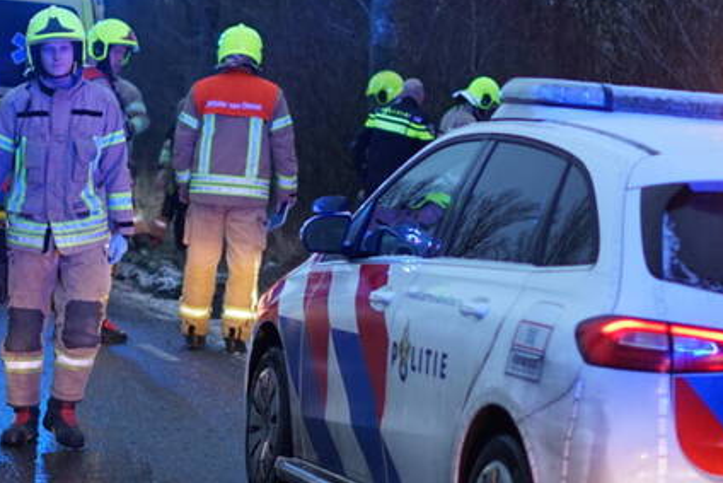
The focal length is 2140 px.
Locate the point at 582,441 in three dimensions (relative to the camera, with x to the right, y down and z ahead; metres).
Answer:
(0.59, 0.53, 5.79)

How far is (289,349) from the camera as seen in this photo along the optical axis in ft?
27.3

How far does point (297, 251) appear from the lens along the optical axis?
61.8 feet

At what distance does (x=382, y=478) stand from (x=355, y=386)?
412 millimetres

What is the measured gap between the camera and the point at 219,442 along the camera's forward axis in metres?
9.92

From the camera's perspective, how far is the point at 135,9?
35.8 metres

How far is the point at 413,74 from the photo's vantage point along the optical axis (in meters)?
19.3

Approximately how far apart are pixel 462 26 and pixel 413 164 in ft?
35.9

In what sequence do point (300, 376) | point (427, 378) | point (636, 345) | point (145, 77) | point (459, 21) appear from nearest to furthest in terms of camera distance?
point (636, 345) < point (427, 378) < point (300, 376) < point (459, 21) < point (145, 77)

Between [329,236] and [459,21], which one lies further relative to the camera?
[459,21]

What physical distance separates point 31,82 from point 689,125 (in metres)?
3.60

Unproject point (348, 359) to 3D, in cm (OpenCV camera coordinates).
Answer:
(-5, 42, 763)

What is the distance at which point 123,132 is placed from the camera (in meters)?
9.59

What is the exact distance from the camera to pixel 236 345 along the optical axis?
13358 mm

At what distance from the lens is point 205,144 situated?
1321 centimetres

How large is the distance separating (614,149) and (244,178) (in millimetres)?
6980

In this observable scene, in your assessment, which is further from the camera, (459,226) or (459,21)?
(459,21)

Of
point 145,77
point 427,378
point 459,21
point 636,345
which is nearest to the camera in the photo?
point 636,345

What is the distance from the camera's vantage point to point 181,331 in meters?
14.3

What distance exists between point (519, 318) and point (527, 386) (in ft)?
0.80

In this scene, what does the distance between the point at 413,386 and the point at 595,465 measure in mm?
1291

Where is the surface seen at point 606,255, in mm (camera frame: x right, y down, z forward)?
(680, 37, 5977)

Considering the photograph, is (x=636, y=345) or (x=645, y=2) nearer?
(x=636, y=345)
